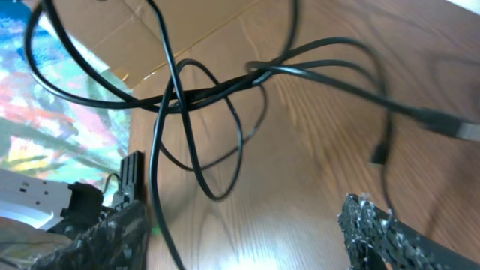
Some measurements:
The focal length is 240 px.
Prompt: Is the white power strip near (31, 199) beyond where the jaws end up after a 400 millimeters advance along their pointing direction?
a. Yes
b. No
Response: b.

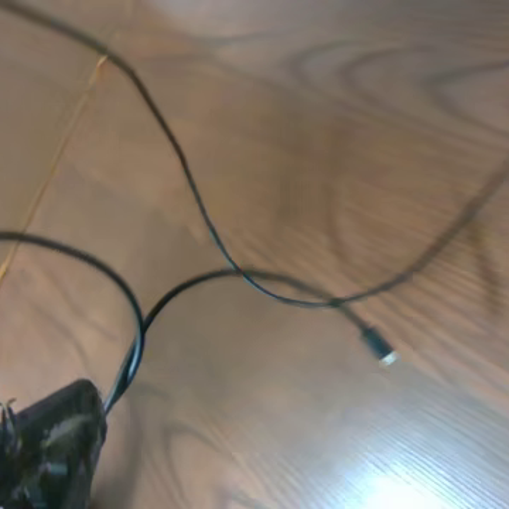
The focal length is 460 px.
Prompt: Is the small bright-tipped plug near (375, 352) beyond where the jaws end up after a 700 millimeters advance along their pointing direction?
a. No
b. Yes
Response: a.

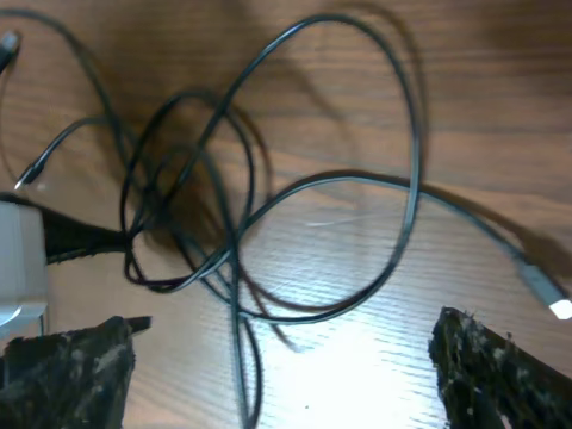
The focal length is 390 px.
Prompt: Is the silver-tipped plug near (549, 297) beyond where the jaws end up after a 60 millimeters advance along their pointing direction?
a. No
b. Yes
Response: b.

